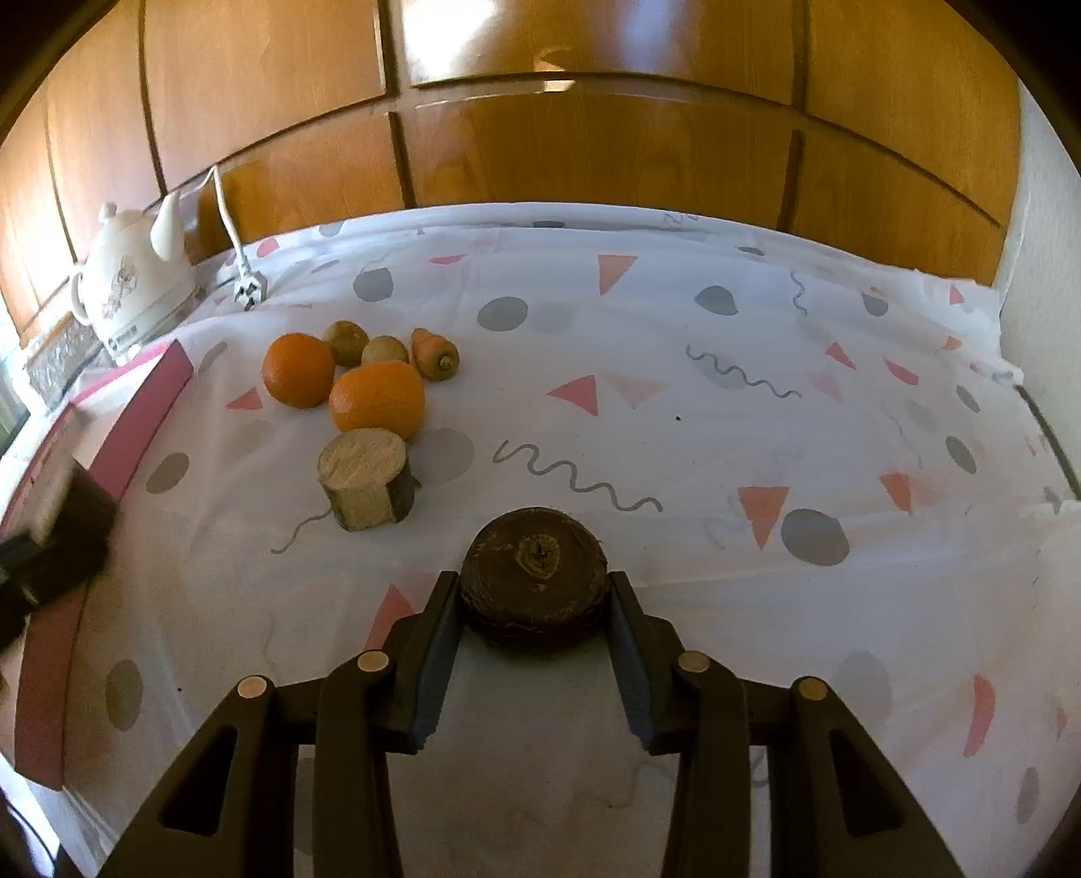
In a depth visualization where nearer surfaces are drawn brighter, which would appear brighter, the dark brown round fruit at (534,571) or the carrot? the dark brown round fruit
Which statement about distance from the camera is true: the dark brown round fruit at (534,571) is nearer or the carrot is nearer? the dark brown round fruit is nearer
